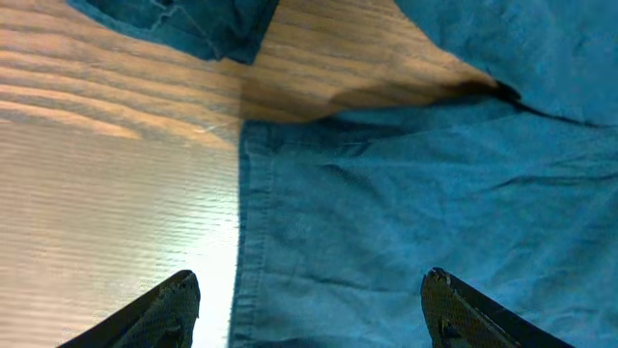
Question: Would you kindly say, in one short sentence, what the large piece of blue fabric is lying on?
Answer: The large piece of blue fabric is lying on a wooden surface.

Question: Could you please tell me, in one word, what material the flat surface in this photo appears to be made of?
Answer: Wood

Question: Please compare the surface at (438, 274) and the surface at (256, 242) and say which is nearer to the camera.
Answer: The surface at (438, 274) is closer to the camera.

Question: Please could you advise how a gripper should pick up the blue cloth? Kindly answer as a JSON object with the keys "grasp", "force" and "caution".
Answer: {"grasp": "pinch a raised fold or an edge", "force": "gentle but firm", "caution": "lift slowly, as the soft cloth will droop and change shape"}

Question: What distance separates the spot located at (386, 222) from the camera? Round it.
Answer: Maybe 23 cm.

